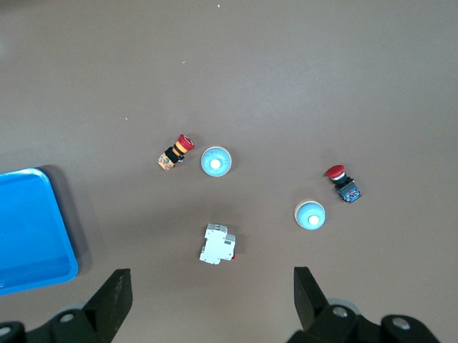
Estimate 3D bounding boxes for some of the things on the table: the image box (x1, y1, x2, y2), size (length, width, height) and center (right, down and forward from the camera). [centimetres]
blue round lid: [201, 146, 232, 177], [5.9, 5.8, 3.9], [-2.5, -2.2, 57.1] cm
small toy figure: [326, 165, 361, 204], [8.3, 3.8, 3.4], [23.7, 2.5, 57.4] cm
blue round lid: [295, 202, 326, 230], [5.7, 5.5, 3.4], [17.1, 9.2, 58.8] cm

